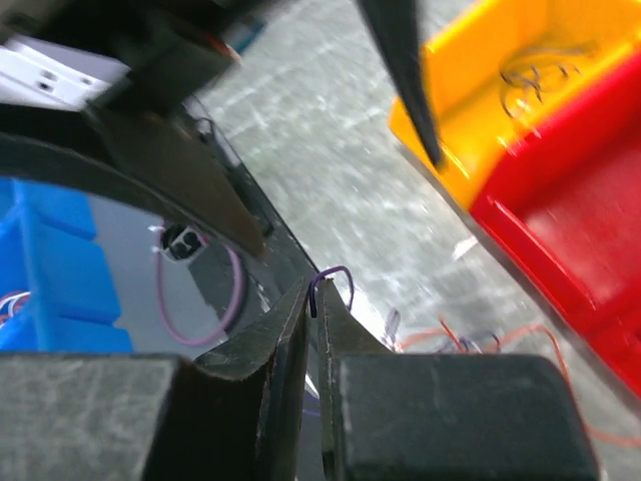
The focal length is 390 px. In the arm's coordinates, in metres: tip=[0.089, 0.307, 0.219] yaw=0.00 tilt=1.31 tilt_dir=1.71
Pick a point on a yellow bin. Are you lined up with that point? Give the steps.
Yellow bin: at (515, 59)
Spot straight below the gripper: (444, 350)
Gap right in the picture ~ 0.096 m
Gap up in the picture ~ 0.257 m
Picture right, in the arm's axes = (cos(yaw), sin(yaw)) = (cos(0.00), sin(0.00)) = (1.000, 0.000)
Picture up, in the arm's axes = (-sin(yaw), cos(yaw)) = (0.000, 1.000)
Move = gap right * picture right + gap up * picture up = 0.096 * (1.000, 0.000) + 0.257 * (0.000, 1.000) = (0.096, 0.257) m
Goal = tip + move = (0.089, 0.307) + (0.096, 0.257) = (0.185, 0.564) m
Distance to move = sqrt(0.096**2 + 0.257**2) = 0.274 m
Lined up (within 0.02 m)? 0.274 >= 0.02, so no
